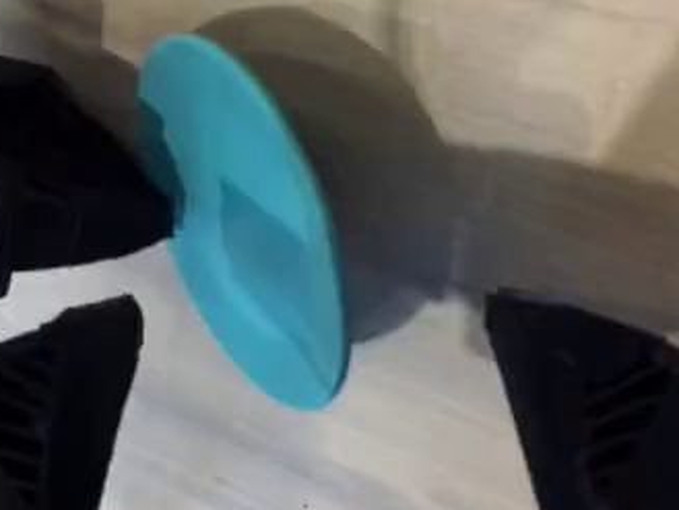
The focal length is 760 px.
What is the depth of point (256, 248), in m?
0.230
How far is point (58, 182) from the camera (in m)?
0.226
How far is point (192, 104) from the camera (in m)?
0.227
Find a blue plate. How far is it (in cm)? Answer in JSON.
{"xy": [223, 155], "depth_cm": 22.5}
